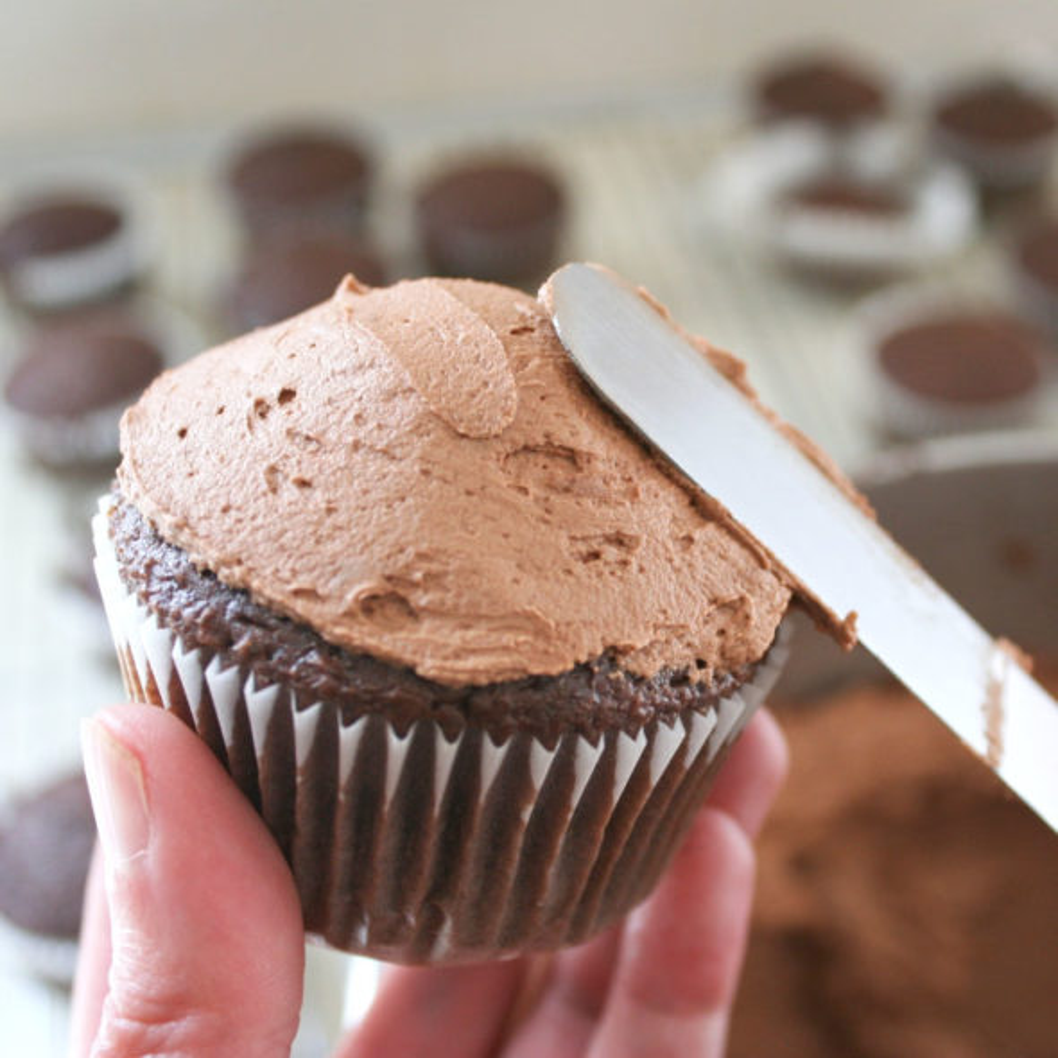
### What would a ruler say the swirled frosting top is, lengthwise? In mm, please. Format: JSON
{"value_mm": 66}

